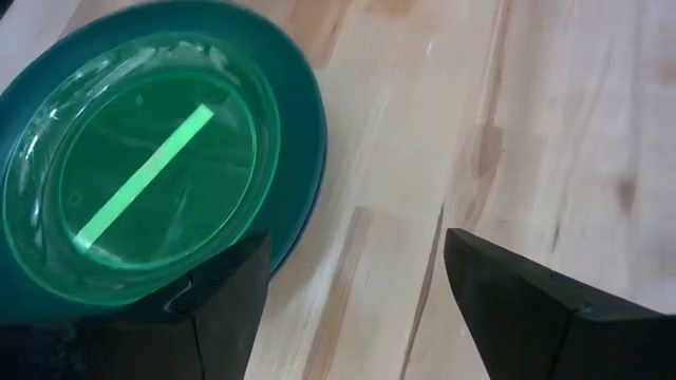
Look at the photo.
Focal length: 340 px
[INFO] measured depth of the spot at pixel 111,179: 19.9 centimeters
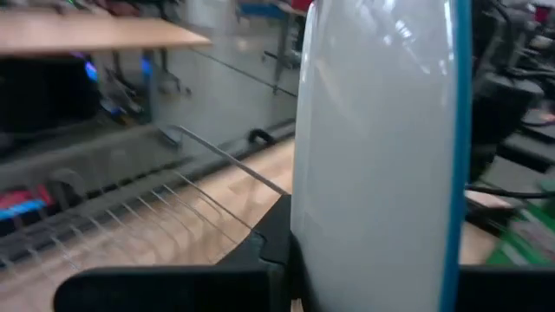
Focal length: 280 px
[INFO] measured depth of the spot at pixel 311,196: 7.1 centimeters
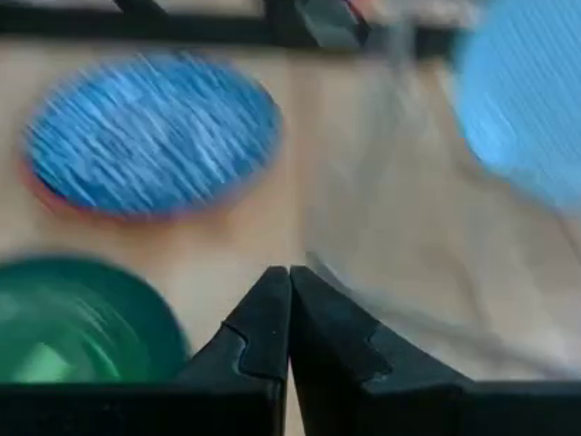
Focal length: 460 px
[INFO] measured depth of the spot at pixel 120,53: 51.0 centimeters
